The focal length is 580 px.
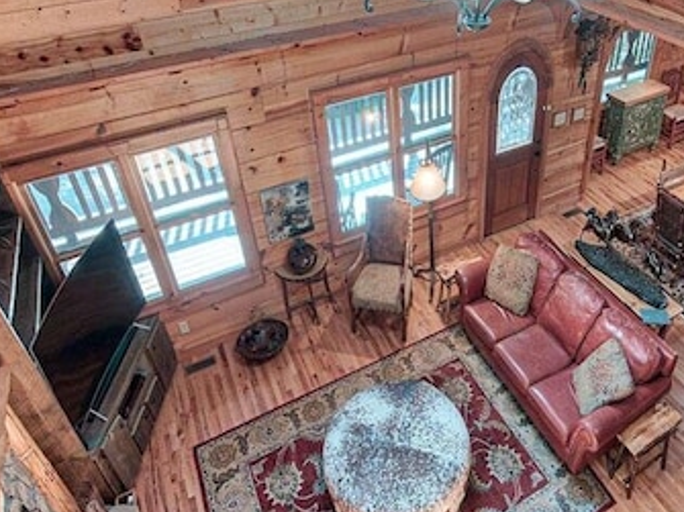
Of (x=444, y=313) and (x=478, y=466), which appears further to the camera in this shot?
(x=444, y=313)

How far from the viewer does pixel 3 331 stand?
3.36m

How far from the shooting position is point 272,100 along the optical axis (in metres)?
4.72

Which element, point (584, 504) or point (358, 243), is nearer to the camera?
point (584, 504)

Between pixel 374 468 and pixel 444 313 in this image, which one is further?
pixel 444 313

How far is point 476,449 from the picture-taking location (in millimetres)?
4359

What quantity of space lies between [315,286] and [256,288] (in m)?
0.61

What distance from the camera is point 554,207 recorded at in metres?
6.71

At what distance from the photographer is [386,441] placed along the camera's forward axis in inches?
156

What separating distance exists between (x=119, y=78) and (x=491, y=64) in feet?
10.3

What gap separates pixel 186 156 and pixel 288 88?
95cm

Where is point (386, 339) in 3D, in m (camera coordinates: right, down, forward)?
(0.45, 0.79, 5.43)

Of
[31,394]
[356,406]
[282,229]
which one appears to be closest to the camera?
[31,394]

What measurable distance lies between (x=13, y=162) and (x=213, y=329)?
6.83 ft

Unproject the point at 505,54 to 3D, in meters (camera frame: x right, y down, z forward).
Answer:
(1.56, -1.90, 5.28)

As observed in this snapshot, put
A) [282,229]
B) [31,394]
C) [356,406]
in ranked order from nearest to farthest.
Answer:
[31,394] < [356,406] < [282,229]

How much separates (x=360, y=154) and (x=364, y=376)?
2007mm

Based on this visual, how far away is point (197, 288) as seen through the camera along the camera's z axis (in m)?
5.27

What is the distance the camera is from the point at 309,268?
17.5 ft

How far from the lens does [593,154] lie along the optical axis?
281 inches

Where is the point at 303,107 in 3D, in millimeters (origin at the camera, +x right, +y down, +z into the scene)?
(-279, -1213, 4831)

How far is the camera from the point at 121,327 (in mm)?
4610

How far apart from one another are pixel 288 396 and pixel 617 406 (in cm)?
269
